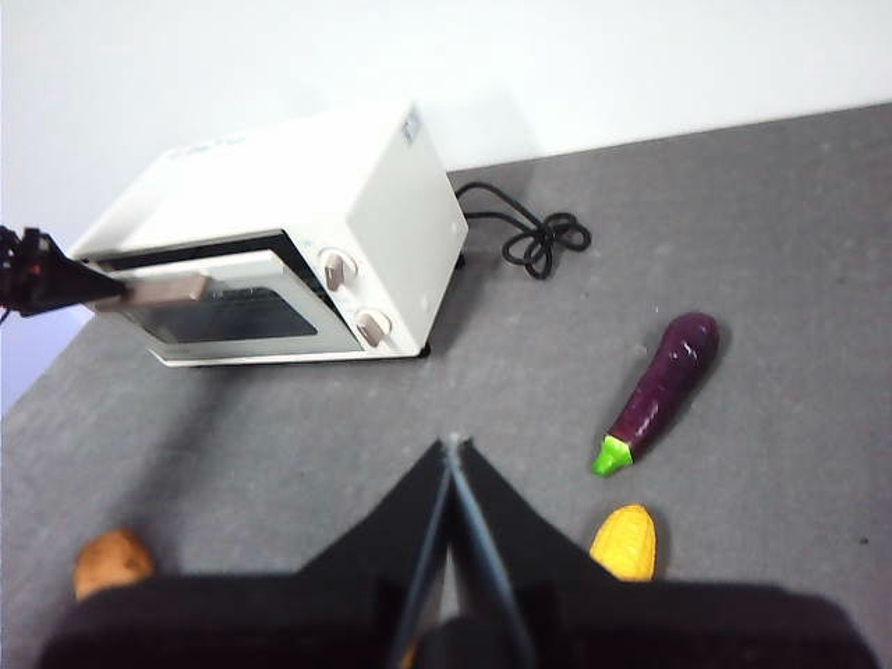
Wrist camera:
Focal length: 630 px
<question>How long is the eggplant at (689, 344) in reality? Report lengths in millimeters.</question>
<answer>151</answer>
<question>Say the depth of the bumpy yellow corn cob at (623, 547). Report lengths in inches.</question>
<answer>16.3</answer>
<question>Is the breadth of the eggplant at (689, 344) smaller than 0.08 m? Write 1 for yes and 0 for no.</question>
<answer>1</answer>
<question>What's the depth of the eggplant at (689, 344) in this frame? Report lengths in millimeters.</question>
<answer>508</answer>
